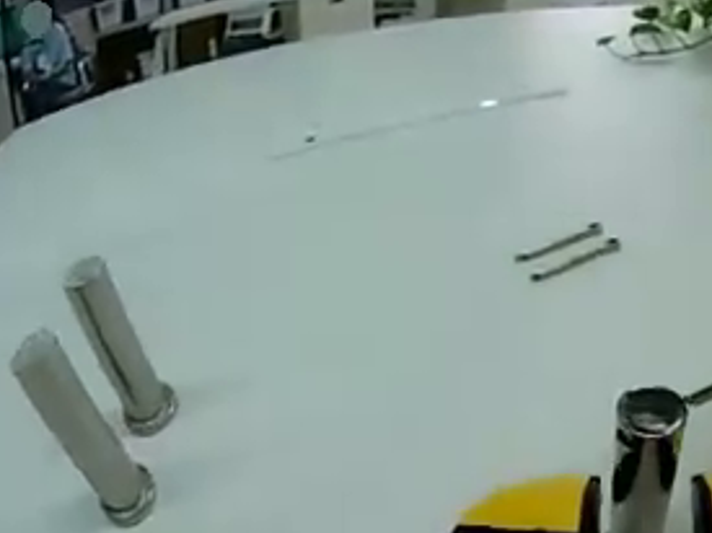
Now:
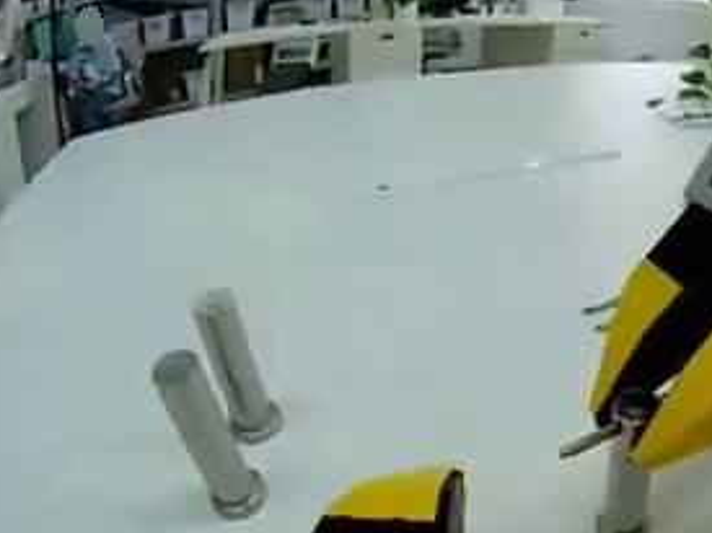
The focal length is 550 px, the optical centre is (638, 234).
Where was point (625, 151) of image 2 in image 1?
[573, 89]
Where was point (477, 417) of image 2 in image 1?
[392, 391]
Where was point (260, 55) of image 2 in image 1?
[212, 28]
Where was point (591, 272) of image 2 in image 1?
[528, 216]
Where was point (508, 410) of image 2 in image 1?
[429, 379]
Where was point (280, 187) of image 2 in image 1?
[207, 150]
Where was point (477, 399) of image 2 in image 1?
[393, 368]
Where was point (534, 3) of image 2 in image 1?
out of view
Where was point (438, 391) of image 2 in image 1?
[350, 361]
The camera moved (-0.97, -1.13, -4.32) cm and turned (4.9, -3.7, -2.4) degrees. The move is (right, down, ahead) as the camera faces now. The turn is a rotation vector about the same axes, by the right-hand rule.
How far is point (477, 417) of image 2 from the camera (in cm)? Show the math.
Same point in image 1: (392, 391)
Lens distortion: too large to triangulate
Depth ≈ 21.8 cm
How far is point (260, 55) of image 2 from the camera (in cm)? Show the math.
Same point in image 1: (212, 28)
Lens distortion: too large to triangulate
Depth ≈ 347.4 cm
